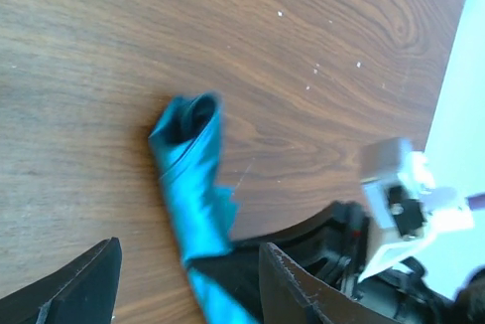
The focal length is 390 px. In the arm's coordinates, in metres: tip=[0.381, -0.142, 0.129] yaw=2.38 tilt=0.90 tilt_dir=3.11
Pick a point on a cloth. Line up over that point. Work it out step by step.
Cloth: at (186, 136)
Spot straight below the gripper: (58, 184)
Gap right in the picture ~ 0.083 m
Gap up in the picture ~ 0.021 m
Picture right, in the arm's axes = (cos(yaw), sin(yaw)) = (cos(2.38), sin(2.38)) = (-0.724, 0.690)
Picture up, in the arm's axes = (-sin(yaw), cos(yaw)) = (-0.690, -0.724)
Move = gap right * picture right + gap up * picture up = 0.083 * (-0.724, 0.690) + 0.021 * (-0.690, -0.724) = (-0.075, 0.042) m
Target = tip + move = (0.381, -0.142) + (-0.075, 0.042) = (0.306, -0.100) m
Length of the move = sqrt((-0.075)**2 + 0.042**2) = 0.086 m
Lined up already (within 0.02 m)? 0.086 >= 0.02, so no
